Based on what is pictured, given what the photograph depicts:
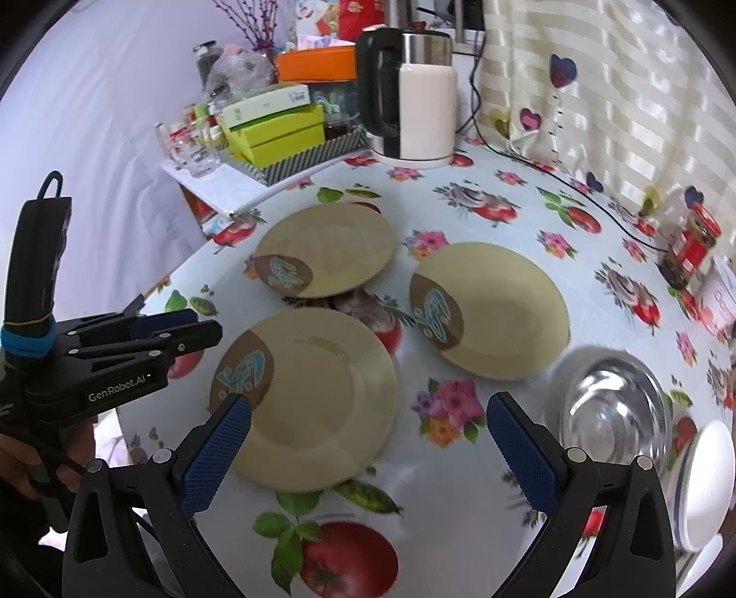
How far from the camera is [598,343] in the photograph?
207 millimetres

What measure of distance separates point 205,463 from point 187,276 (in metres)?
0.313

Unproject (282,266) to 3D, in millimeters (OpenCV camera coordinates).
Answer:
(-87, -47, 277)

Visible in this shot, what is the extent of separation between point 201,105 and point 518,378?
0.999 meters

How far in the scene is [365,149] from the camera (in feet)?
1.661

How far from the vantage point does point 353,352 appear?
21.7 centimetres

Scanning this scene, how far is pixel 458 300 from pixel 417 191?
0.201m

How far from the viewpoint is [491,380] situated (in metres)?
0.203

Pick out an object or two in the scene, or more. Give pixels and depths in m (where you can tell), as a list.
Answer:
- polished steel bowl (617, 410)
- table (506, 418): 0.089 m
- white rounded dish (709, 488)

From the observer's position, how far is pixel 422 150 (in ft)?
1.264

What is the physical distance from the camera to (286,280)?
0.260 metres

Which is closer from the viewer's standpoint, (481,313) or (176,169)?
(481,313)

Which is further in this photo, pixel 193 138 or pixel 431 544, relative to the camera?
pixel 193 138

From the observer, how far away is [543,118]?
350 millimetres

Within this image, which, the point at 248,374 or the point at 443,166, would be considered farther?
the point at 443,166

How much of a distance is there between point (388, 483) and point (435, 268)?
18.4 cm

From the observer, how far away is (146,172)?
0.677 meters

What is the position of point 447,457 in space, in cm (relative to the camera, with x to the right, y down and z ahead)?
(5.6, 10.0, 17.2)
